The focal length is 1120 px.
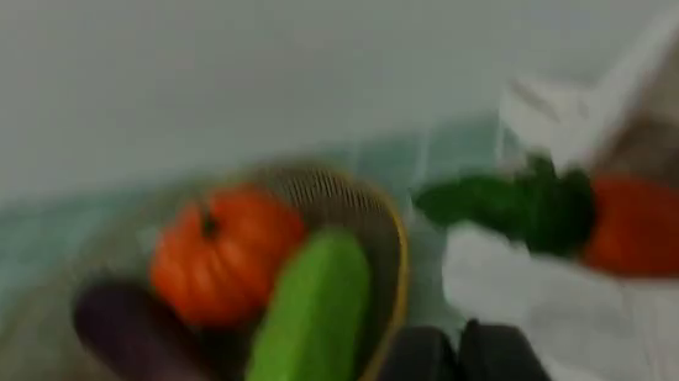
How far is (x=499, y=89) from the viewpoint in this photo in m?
0.645

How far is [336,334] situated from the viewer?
1.761ft

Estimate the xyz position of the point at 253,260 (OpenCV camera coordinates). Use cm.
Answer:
(-4.3, 3.5, 57.0)

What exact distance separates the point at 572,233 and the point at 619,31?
0.213 meters

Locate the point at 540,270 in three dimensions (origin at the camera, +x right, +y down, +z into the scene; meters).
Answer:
(0.074, 0.030, 0.414)

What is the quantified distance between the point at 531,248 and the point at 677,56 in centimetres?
12.7

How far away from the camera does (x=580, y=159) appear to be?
0.478m

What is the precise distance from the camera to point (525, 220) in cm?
42.0

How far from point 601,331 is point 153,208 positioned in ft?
1.017

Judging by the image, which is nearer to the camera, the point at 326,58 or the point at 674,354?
the point at 674,354

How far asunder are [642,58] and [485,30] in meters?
0.143

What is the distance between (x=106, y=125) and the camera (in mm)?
702

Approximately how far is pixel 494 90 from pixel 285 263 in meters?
0.165

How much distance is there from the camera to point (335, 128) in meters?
0.685

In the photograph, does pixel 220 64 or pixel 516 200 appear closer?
pixel 516 200

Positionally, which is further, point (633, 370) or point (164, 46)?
point (164, 46)

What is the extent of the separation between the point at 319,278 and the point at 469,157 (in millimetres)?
138

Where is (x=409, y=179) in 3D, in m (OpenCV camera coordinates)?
(0.041, -0.006, 0.649)

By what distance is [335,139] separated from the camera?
27.20 inches

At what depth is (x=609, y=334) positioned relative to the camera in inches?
16.42

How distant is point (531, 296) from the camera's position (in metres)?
0.425
